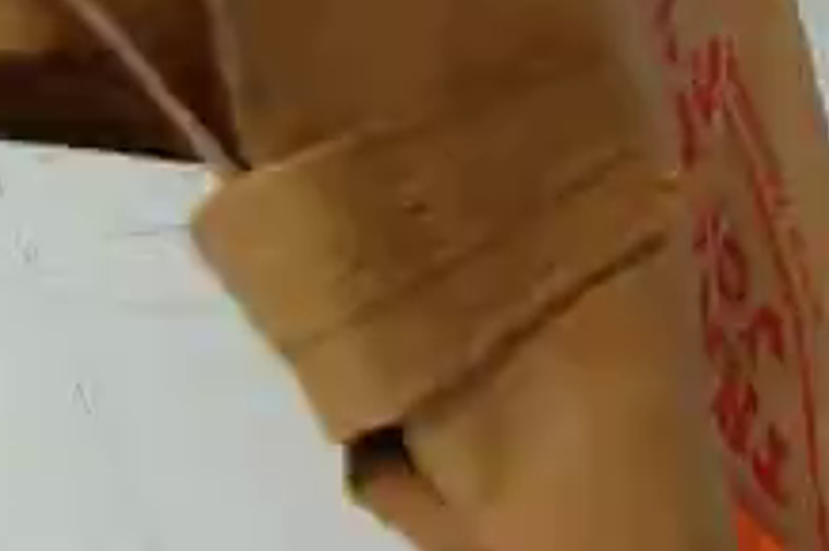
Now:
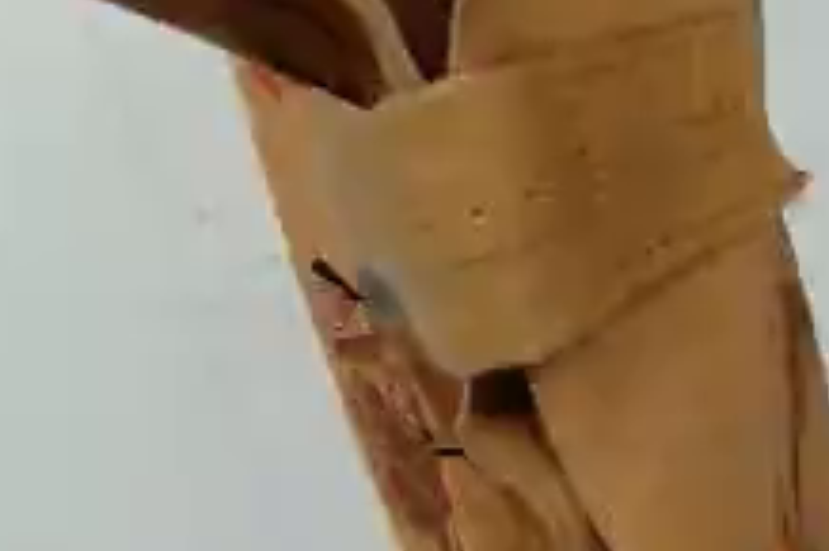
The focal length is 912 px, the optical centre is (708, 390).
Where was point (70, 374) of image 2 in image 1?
out of view
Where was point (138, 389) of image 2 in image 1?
out of view
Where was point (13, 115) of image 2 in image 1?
out of view
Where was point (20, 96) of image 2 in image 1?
out of view
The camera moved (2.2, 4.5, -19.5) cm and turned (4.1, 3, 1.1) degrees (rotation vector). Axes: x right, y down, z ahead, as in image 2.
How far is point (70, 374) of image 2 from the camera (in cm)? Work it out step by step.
Match in image 1: out of view, so can't triangulate
Depth by eye ~ 52.9 cm
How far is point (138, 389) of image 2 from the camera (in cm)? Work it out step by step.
Match in image 1: out of view, so can't triangulate
Depth by eye ~ 53.7 cm
